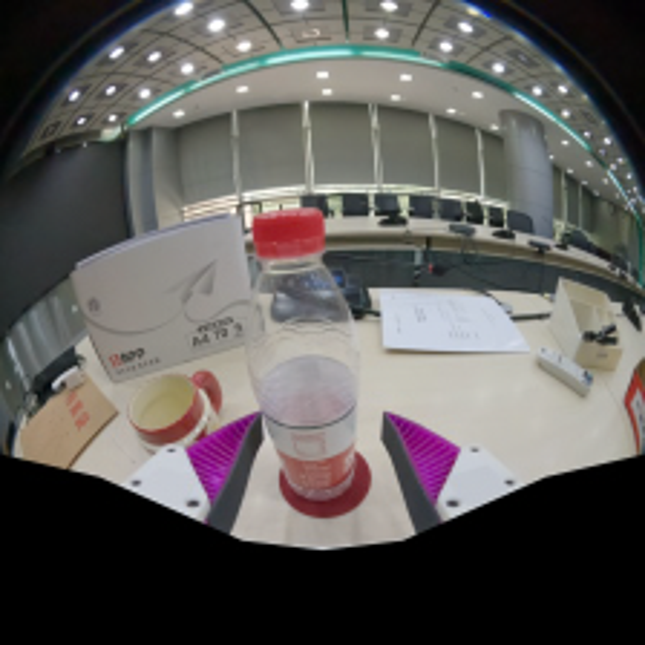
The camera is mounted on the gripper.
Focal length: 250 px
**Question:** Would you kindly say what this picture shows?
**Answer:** It shows a gripper's view of a pale table in a meeting room, with a red-capped bottle, a mug and papers on it.

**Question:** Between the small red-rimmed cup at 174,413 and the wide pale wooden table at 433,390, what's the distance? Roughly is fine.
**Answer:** Around 0.3 meters, point to point.

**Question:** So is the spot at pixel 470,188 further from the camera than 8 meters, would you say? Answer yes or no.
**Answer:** No.

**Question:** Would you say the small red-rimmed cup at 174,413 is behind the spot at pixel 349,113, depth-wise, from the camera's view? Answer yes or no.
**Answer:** No.

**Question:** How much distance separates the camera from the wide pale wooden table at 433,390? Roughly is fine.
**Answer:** Its depth is about 0.3 meters.

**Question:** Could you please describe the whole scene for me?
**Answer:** A fisheye view shows a large room with pale tables, rows of dark chairs, drawn grey blinds and many ceiling lights. On the nearest table are a clear plastic bottle with a red cap, a red and cream mug, a white A4 paper package, a printed sheet and some small items. Two gripper fingers with purple inner parts reach in from the bottom of the view.

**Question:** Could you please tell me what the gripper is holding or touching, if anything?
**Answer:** The gripper does not appear to be holding anything, as its fingers are open.

